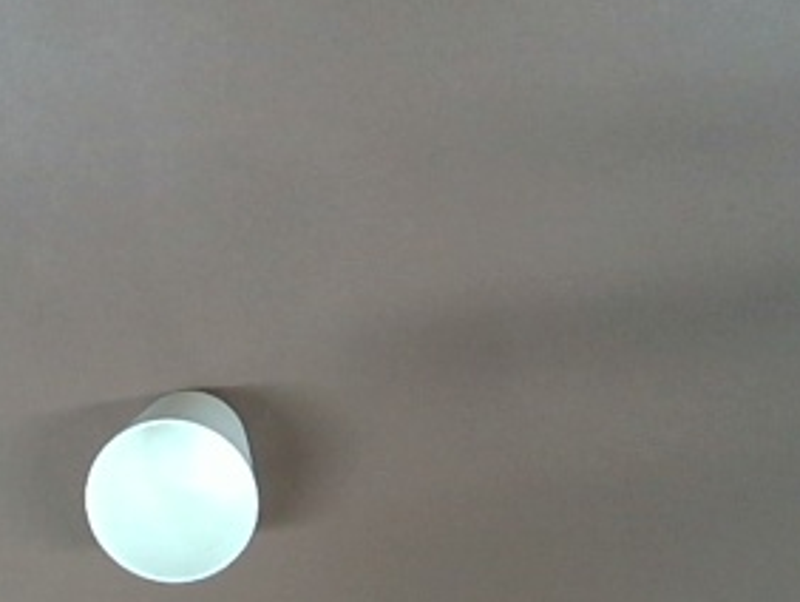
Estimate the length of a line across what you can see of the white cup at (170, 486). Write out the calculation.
Actual size ≈ 7.6 cm
Endpoints: (86, 486), (256, 486)
Apparent size = 256 - 86 = 170 px
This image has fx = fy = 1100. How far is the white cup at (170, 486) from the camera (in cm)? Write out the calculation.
Distance = focal length · actual size / apparent size = 1100 · 7.6 / 170 = 49.2 cm
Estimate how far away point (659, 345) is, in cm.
54.7
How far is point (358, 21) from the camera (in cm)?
52.2
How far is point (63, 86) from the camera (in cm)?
53.5
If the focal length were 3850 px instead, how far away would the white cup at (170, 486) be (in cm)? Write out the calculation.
Distance = focal length · actual size / apparent size = 3850 · 7.6 / 170 = 172.1 cm
